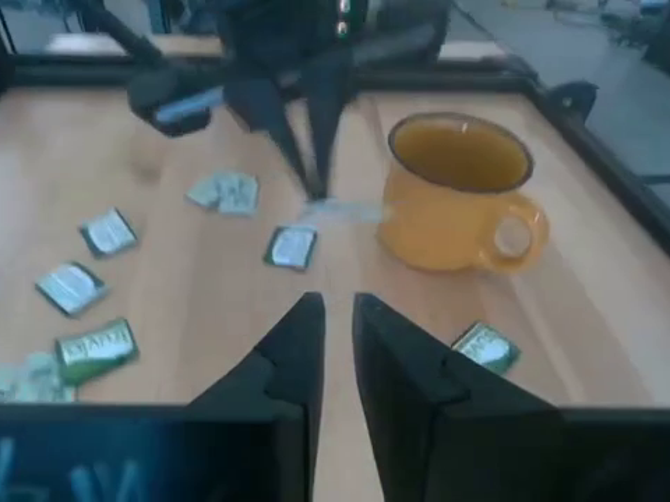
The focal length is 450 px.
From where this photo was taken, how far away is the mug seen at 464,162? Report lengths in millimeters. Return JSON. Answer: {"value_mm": 394}
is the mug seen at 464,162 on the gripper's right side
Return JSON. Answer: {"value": true}
